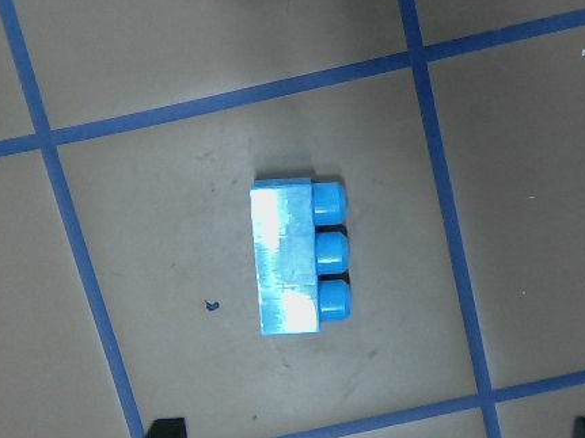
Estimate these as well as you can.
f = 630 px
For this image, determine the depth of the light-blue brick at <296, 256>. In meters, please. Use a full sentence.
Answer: In camera coordinates, the light-blue brick at <296, 256> has a depth of 0.388 meters.
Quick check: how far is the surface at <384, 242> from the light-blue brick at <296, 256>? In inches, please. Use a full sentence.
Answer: Measured in 3D, the distance from the surface at <384, 242> to the light-blue brick at <296, 256> is 2.6 inches.
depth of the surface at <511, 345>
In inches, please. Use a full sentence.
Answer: Looking through the camera, the surface at <511, 345> is about 16.7 inches away.
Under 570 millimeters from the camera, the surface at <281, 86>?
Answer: Yes.
